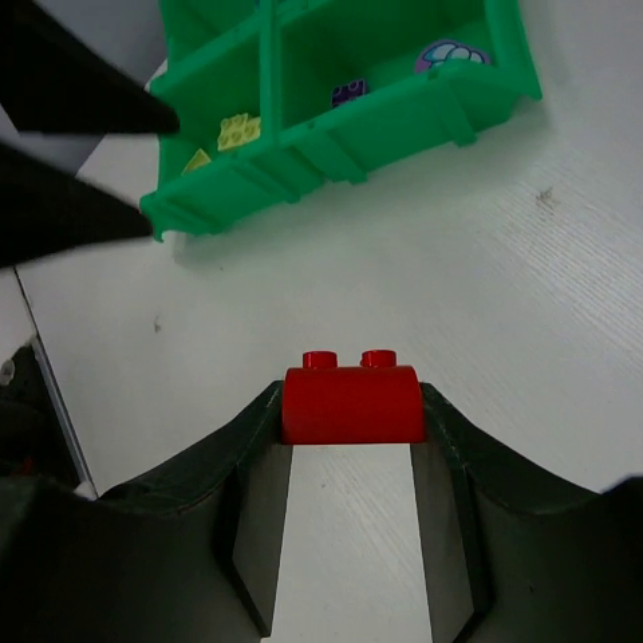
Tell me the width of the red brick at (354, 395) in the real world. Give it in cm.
That'd be about 1.8cm.
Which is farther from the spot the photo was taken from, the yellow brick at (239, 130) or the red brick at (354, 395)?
The yellow brick, by depth.
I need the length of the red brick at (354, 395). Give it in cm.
around 3.2cm
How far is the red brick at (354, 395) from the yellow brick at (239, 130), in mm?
The distance is about 417mm.
